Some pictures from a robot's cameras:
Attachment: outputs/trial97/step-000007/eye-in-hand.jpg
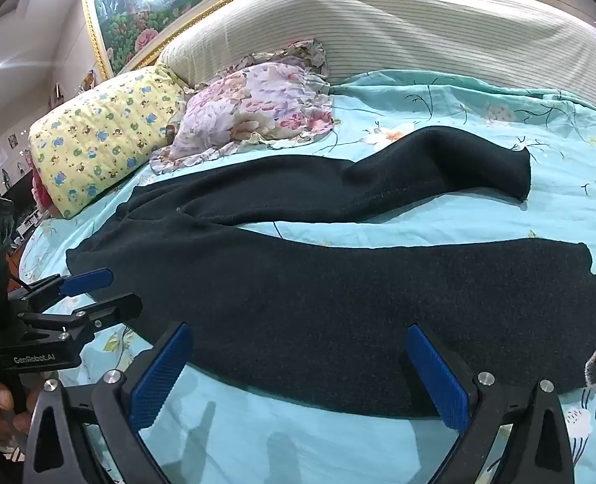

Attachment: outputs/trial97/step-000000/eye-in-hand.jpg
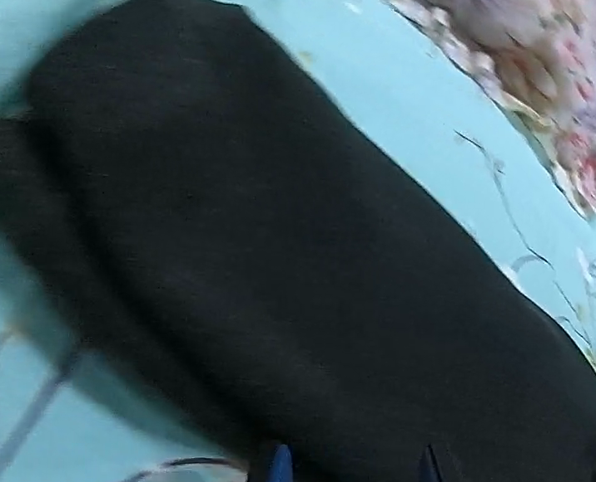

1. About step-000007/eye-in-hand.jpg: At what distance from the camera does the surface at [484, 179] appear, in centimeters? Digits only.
20.6
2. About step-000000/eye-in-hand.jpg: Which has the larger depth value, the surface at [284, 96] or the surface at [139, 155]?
surface at [284, 96]
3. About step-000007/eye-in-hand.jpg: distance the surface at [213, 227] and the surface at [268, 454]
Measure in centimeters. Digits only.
23.0
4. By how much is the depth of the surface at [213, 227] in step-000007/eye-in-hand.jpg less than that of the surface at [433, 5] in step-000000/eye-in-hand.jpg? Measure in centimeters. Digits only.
14.0
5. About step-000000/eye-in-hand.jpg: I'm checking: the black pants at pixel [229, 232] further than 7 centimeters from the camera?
yes
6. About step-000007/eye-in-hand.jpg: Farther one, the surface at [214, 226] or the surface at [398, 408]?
surface at [214, 226]
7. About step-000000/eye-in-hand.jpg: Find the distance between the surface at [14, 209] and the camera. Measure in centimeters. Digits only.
11.9
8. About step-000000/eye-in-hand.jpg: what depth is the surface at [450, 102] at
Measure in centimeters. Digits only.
36.5
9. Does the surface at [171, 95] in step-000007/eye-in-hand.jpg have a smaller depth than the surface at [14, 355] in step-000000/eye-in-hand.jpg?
no
